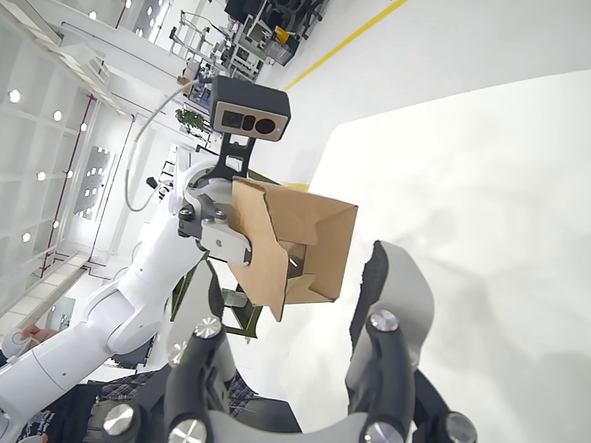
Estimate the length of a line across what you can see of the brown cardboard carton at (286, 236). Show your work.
Physical size ≈ 8.1 cm
Opposite edges: (271, 310), (296, 190)
Apparent size = √((296 - 271)² + (310 - 190)²) = 123 px
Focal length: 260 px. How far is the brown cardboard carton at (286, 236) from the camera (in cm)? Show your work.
Depth = focal length × physical size / apparent size = 260 × 8.1 / 123 = 17.1 cm
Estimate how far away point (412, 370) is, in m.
0.070
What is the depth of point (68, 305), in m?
5.463
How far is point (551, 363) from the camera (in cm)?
19.9
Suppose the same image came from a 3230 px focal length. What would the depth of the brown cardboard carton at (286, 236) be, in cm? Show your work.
Depth = focal length × physical size / apparent size = 3230 × 8.1 / 123 = 212.7 cm
